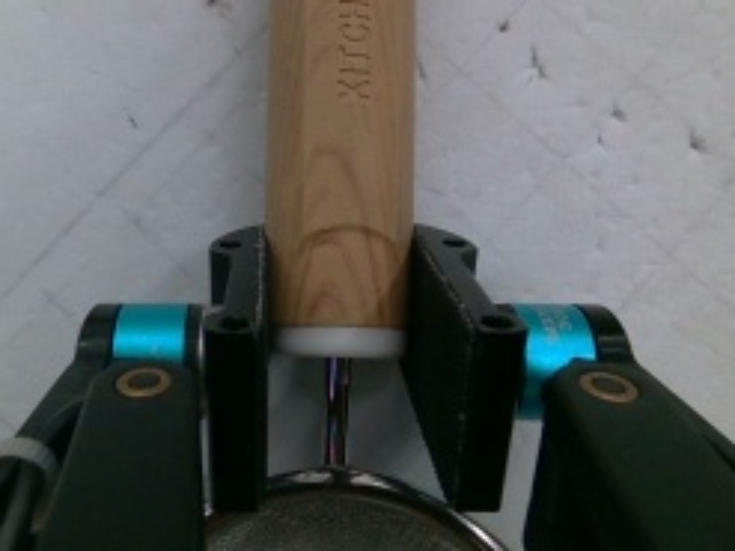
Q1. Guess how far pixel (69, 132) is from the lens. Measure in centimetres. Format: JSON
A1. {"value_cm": 10.9}

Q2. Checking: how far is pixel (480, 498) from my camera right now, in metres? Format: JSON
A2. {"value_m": 0.079}

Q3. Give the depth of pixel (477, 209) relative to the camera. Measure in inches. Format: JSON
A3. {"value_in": 4.6}

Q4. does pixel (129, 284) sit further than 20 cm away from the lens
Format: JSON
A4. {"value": false}

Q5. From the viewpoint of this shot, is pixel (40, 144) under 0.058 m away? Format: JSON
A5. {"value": false}

